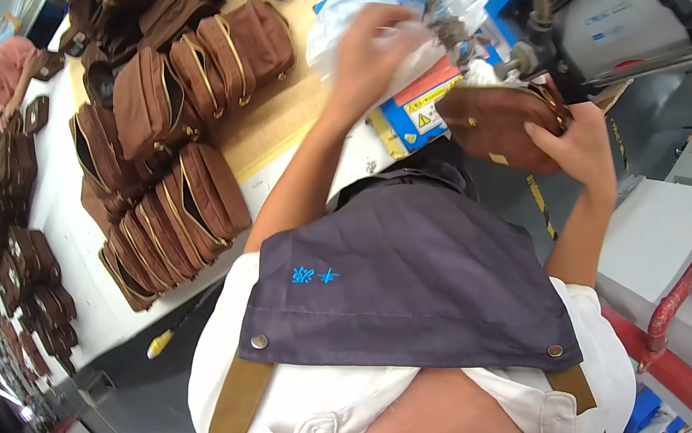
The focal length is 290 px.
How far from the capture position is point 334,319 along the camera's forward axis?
19.7cm

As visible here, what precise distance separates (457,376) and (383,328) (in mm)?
62

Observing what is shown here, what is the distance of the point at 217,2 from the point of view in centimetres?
46.6

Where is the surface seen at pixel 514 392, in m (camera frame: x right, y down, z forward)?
(0.092, 0.107, 0.125)

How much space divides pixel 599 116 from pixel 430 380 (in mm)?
303

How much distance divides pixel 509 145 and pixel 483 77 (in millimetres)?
100

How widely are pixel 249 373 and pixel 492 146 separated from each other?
0.38m

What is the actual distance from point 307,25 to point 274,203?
1.286ft

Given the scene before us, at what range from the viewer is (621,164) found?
44.21 inches

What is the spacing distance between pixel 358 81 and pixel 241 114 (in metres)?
0.37

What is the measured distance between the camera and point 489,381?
0.451ft

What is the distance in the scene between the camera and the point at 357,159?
53.8cm

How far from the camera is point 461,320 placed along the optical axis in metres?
0.18

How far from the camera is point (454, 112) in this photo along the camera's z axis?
1.164 ft

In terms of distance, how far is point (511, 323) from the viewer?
0.18m

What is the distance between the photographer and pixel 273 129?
54.7cm

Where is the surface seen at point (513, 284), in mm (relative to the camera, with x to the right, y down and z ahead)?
(136, 61, 207)

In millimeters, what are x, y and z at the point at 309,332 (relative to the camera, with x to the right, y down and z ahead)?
(-27, 81, 189)
